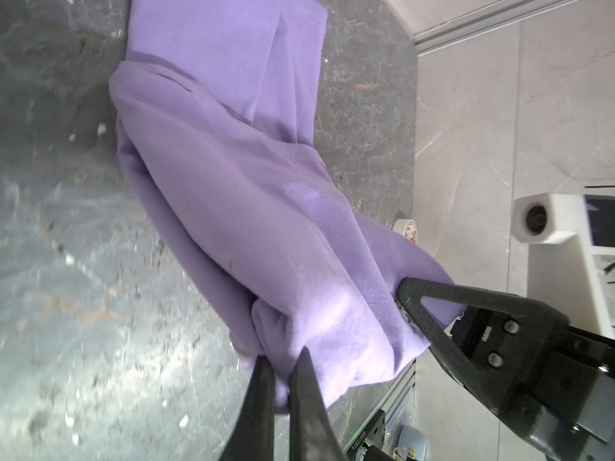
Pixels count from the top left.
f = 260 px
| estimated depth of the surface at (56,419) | 0.144 metres |
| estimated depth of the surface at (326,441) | 0.058 metres |
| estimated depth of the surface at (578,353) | 0.148 metres |
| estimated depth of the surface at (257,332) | 0.094 metres |
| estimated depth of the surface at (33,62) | 0.124 metres |
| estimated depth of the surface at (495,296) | 0.165 metres |
